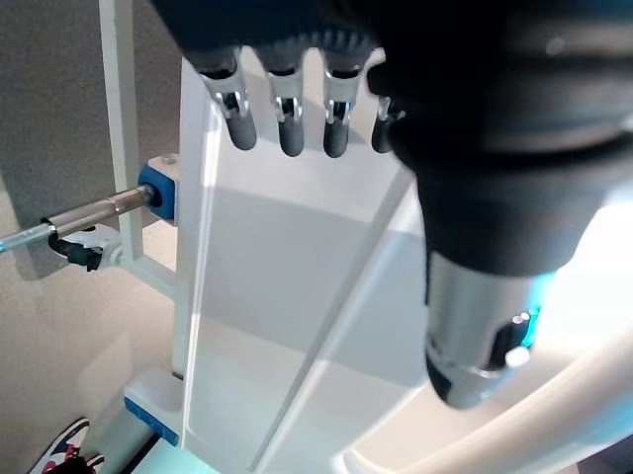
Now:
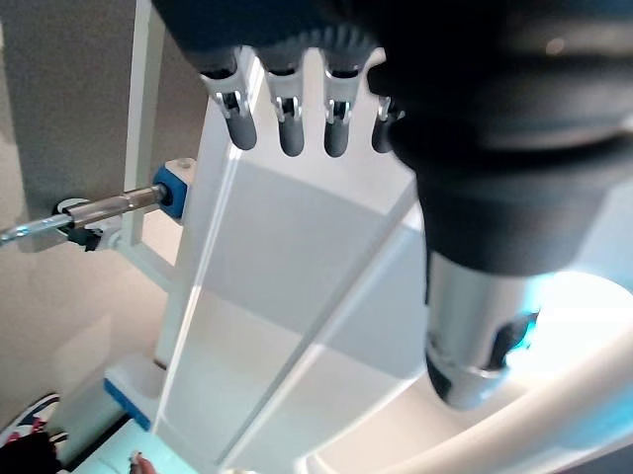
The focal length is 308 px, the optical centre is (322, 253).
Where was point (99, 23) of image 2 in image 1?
[66, 32]
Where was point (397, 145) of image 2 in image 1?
on the gripper
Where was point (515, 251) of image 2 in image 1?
on the gripper
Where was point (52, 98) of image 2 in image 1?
[30, 117]
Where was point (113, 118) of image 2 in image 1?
[96, 130]
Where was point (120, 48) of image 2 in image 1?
[91, 57]
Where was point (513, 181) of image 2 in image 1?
on the gripper
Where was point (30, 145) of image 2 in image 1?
[15, 170]
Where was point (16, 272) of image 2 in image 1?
[23, 302]
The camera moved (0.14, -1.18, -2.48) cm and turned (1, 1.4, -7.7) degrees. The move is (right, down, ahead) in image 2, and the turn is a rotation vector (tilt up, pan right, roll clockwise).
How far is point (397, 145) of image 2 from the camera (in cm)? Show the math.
Same point in image 1: it moves with the camera, so can't triangulate
Depth ≈ 6.3 cm
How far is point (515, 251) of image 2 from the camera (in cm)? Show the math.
Same point in image 1: it moves with the camera, so can't triangulate
Depth ≈ 5.9 cm
